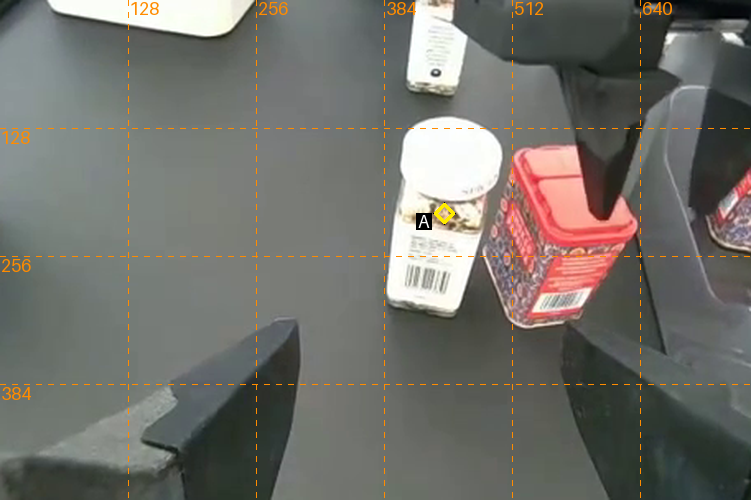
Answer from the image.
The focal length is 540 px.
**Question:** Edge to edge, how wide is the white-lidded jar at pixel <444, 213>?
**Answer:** 4.2 cm.

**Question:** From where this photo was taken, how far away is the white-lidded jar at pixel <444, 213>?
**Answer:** 24.5 cm.

